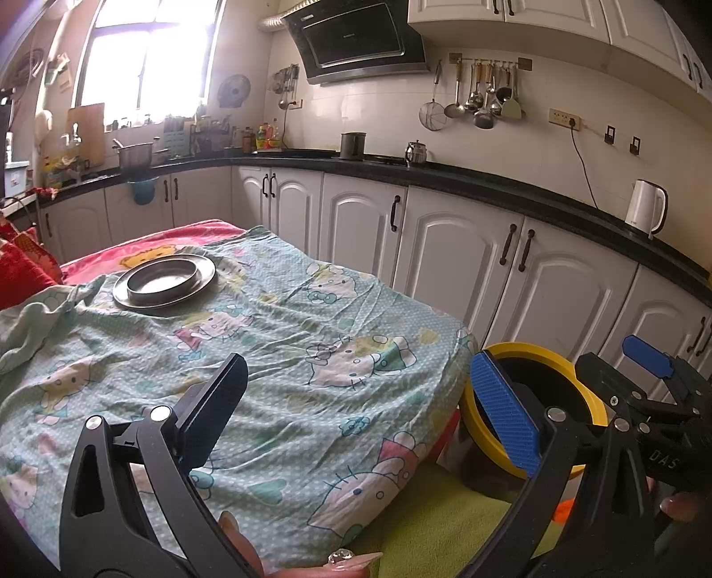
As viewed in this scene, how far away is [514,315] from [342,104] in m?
1.578

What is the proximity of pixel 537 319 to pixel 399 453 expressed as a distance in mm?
723

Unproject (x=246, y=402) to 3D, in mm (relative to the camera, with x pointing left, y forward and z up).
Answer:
(102, 224, -111)

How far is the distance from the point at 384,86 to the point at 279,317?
153.1cm

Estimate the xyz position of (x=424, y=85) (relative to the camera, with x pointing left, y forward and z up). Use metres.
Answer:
(-0.366, 1.147, 1.053)

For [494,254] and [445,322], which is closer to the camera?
[445,322]

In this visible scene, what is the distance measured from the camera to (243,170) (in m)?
1.433

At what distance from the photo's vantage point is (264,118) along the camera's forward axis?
6.446 feet

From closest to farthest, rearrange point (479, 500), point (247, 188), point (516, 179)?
point (479, 500) < point (516, 179) < point (247, 188)

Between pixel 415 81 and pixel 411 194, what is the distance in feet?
2.862

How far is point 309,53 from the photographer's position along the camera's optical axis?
134.1cm

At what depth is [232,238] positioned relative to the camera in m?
0.580

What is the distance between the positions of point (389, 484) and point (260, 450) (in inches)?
4.32

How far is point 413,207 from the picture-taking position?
87.1 centimetres

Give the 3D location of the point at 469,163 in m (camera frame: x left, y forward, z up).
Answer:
(-0.565, 1.187, 0.594)

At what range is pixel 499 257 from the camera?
0.735 meters

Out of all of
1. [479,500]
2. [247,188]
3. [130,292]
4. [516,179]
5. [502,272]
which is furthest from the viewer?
[247,188]

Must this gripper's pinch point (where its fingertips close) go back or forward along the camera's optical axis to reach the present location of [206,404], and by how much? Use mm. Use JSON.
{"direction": "back", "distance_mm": 57}

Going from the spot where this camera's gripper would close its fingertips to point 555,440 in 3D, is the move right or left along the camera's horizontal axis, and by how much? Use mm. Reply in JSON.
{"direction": "right", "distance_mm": 56}

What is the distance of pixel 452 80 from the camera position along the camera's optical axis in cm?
104.8

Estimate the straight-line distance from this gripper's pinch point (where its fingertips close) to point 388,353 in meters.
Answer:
0.195

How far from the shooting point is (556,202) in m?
0.881

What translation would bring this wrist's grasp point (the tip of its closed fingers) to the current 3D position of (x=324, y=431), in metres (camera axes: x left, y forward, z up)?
(0.026, 0.076, -0.091)

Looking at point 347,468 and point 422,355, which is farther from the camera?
point 422,355

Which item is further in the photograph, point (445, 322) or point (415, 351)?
point (445, 322)

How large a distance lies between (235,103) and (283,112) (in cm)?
42.7

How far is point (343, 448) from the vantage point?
19.7 centimetres
